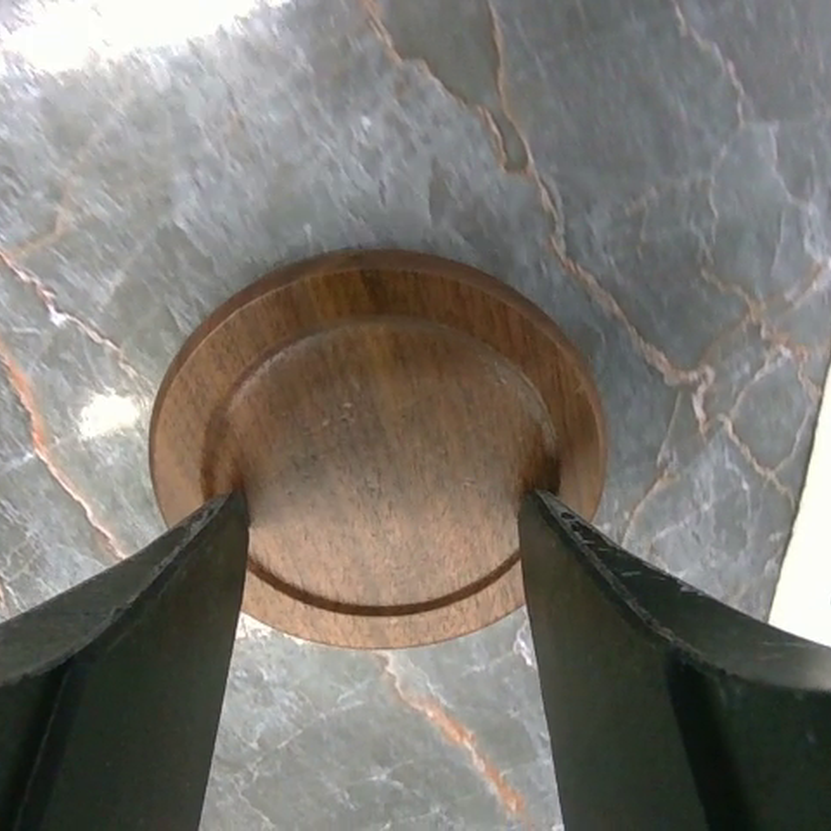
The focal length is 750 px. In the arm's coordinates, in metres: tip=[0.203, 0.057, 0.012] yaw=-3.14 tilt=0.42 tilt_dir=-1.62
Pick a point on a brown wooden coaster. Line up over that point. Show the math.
Brown wooden coaster: pixel (376, 397)
Where the gripper would land: (381, 511)
Offset right in the image ≈ -0.001 m
Offset up in the image ≈ 0.026 m
Image right, in the arm's axes = (cos(yaw), sin(yaw)) = (cos(-3.14), sin(-3.14)) = (-1.000, -0.002)
Image up, in the arm's axes = (-sin(yaw), cos(yaw)) = (0.002, -1.000)
Move = offset right × image right + offset up × image up = -0.001 × (-1.000, -0.002) + 0.026 × (0.002, -1.000) = (0.001, -0.026) m
Target = tip + move = (0.203, 0.057) + (0.001, -0.026) = (0.204, 0.031) m
Distance to move = √(0.001² + (-0.026)²) = 0.026 m
Lined up to begin with (within 0.02 m)? 0.026 ≥ 0.02, so no
